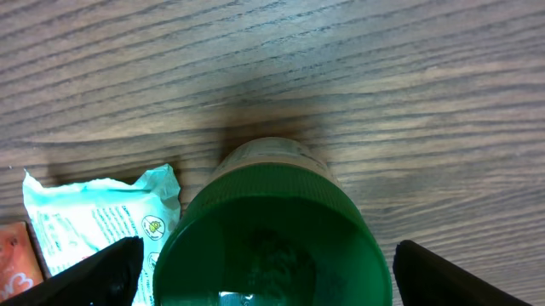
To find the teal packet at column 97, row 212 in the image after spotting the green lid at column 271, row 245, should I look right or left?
Left
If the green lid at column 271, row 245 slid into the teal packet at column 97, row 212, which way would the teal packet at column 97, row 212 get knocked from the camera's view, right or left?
Left
